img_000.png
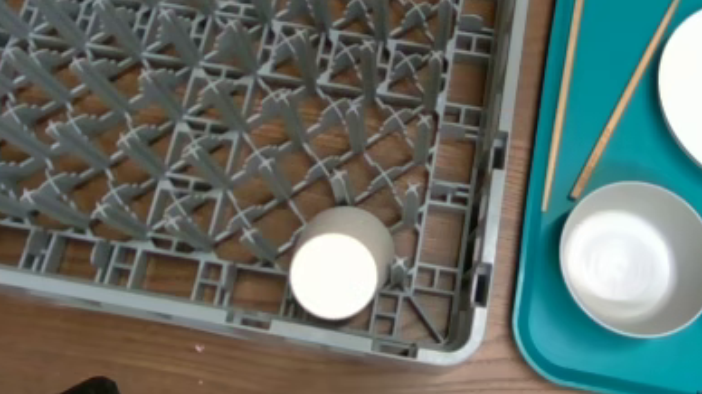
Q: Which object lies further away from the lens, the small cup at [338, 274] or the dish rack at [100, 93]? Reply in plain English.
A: Of the pair the small cup at [338, 274] and the dish rack at [100, 93], the one farther out is the dish rack.
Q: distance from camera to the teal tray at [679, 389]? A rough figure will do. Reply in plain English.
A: The teal tray at [679, 389] lies at roughly 44 cm from the camera.
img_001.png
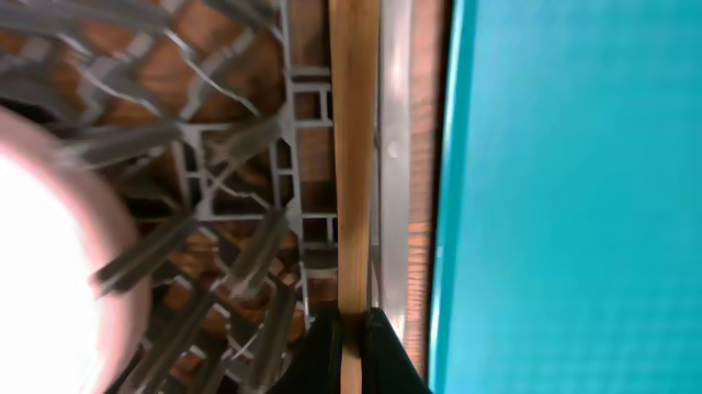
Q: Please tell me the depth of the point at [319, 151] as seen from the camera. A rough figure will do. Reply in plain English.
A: Measured from the camera, the point at [319, 151] is 20 cm away.
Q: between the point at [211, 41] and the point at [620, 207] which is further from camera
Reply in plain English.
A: Given the point at [211, 41] and the point at [620, 207], the farther one from the lens is the point at [620, 207].
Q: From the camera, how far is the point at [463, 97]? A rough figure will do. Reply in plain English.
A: The point at [463, 97] is at a depth of 20 cm.
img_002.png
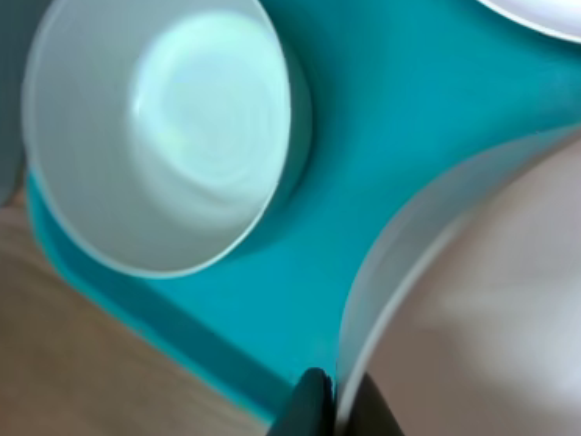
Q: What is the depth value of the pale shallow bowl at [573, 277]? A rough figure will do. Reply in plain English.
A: The camera depth at the pale shallow bowl at [573, 277] is 12 cm.
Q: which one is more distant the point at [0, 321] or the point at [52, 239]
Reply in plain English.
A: Of the two, the point at [0, 321] and the point at [52, 239], the farther is the point at [0, 321].
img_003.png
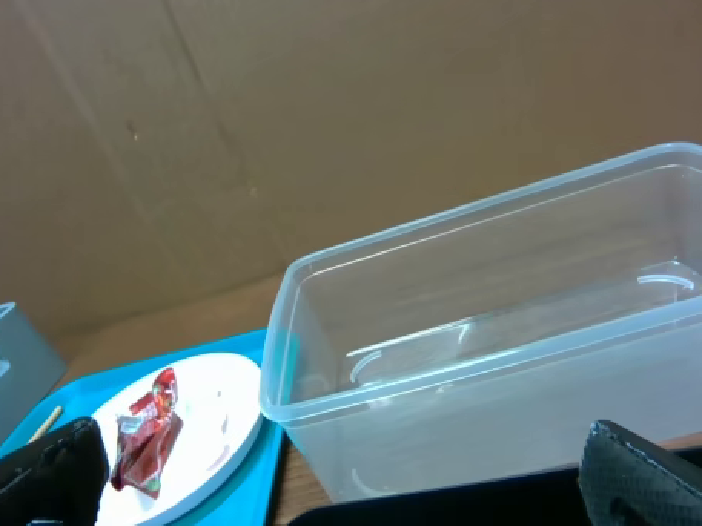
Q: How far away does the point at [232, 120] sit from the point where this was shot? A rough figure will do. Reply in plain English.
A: Relative to the camera, the point at [232, 120] sits at a depth of 57 cm.
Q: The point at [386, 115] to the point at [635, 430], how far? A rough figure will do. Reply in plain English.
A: The estimated distance from the point at [635, 430] to the point at [386, 115] is 41 cm.
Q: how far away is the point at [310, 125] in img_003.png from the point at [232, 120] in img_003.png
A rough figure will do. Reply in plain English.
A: Measured point to point, the point at [232, 120] in img_003.png and the point at [310, 125] in img_003.png are 9 cm apart.
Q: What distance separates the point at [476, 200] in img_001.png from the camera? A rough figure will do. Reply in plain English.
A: The point at [476, 200] in img_001.png sits 22 cm from the camera.
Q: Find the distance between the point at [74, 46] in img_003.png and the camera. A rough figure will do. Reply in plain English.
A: From where the picture was taken, the point at [74, 46] in img_003.png is about 54 cm away.
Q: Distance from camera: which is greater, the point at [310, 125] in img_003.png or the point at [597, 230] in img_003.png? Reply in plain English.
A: Of the point at [310, 125] in img_003.png and the point at [597, 230] in img_003.png, the camera is farther from the point at [310, 125] in img_003.png.
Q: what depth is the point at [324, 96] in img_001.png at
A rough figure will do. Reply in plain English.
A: The camera is separated from the point at [324, 96] in img_001.png by 19 cm.
